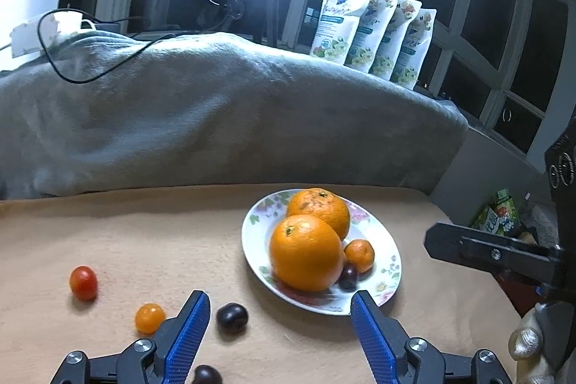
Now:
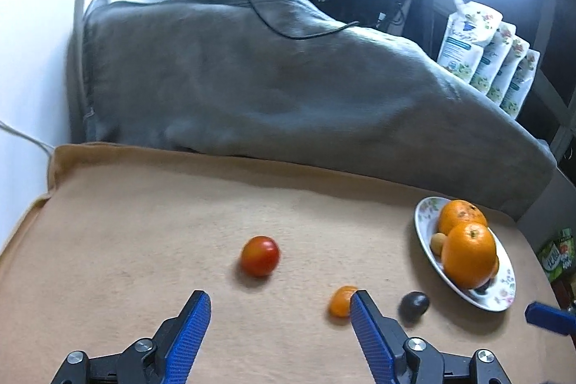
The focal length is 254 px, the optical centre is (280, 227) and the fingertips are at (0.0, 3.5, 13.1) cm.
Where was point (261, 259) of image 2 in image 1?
[79, 287]
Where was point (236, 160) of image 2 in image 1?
[83, 197]
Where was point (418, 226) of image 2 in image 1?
[246, 228]
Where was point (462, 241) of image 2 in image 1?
[278, 240]
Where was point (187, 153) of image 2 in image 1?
[48, 199]
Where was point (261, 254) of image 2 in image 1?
[78, 282]
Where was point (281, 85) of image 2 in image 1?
[94, 124]
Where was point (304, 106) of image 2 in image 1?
[118, 136]
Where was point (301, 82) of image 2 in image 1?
[111, 115]
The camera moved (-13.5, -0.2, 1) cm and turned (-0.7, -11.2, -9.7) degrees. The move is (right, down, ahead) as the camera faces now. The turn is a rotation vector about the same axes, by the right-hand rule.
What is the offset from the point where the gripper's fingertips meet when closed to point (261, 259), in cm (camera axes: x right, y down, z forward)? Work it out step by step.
Match in image 1: (79, 287)
Lens distortion: too large to triangulate
Depth by eye ≈ 19.1 cm
Right of the camera = (x - centre x) · depth / focal length = (261 - 280) · 19.1 / 254 = -1.4 cm
Down from the camera = (y - centre y) · depth / focal length = (259 - 227) · 19.1 / 254 = 2.4 cm
From the fingertips = (right, down, depth) - fingertips = (-1.4, 2.4, 19.1) - (0.0, 3.5, 13.1) = (-1.4, -1.1, 6.0) cm
Is that point where the fingertips would close? no
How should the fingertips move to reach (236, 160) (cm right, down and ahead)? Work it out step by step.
Match in image 1: (83, 197)
Lens distortion: too large to triangulate
Depth by eye ≈ 28.1 cm
Right of the camera ≈ -5.1 cm
Down from the camera ≈ -7.7 cm
From the fingertips = (right, down, depth) - fingertips = (-5.1, -7.7, 28.1) - (0.0, 3.5, 13.1) = (-5.1, -11.2, 15.0) cm
Is that point where the fingertips would close? no
